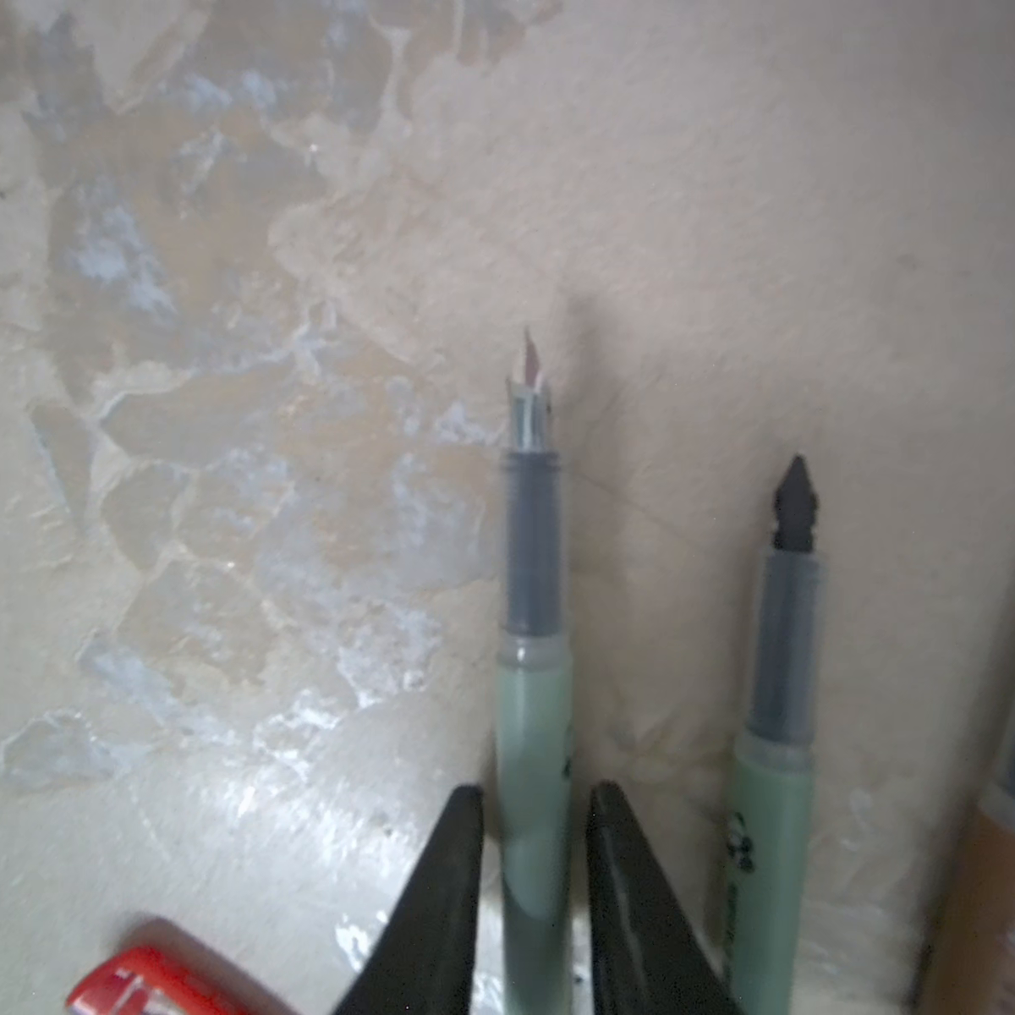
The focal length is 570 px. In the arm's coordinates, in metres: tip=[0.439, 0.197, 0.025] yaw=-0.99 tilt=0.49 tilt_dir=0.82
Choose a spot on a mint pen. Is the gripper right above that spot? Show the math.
Mint pen: at (774, 776)
Going straight down, the gripper lands at: (530, 826)
Error right in the picture ≈ 0.037 m
Error up in the picture ≈ 0.011 m
Picture right, in the arm's axes = (cos(yaw), sin(yaw)) = (cos(-0.99), sin(-0.99)) = (0.549, -0.836)
Picture up, in the arm's axes = (-sin(yaw), cos(yaw)) = (0.836, 0.549)
Move = error right × picture right + error up × picture up = 0.037 × (0.549, -0.836) + 0.011 × (0.836, 0.549) = (0.030, -0.025) m
Target = tip + move = (0.439, 0.197) + (0.030, -0.025) = (0.469, 0.172) m
Length of the move = √(0.030² + (-0.025)²) = 0.039 m
Lined up (within 0.02 m)? 0.039 ≥ 0.02, so no
